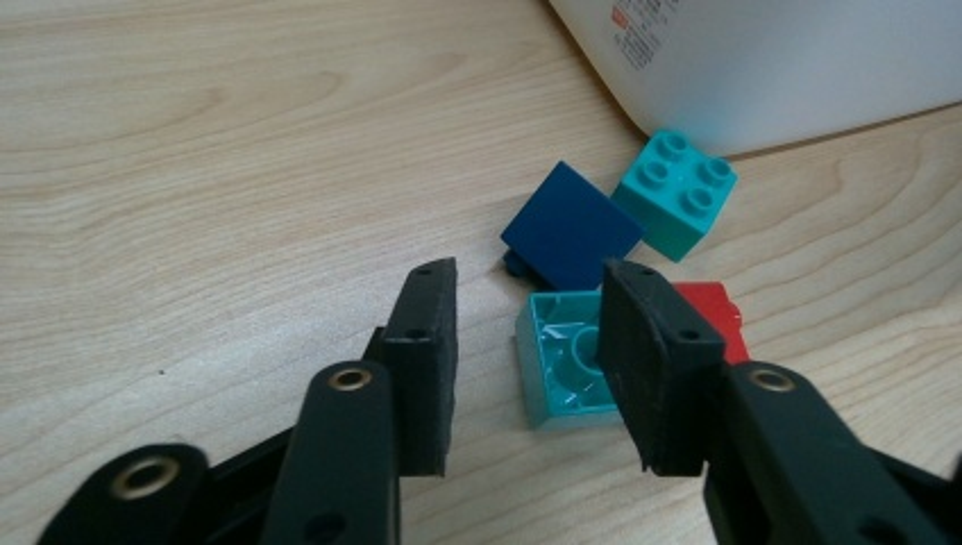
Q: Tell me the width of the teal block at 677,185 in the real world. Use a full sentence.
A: The breadth of the teal block at 677,185 is about 31 millimetres.
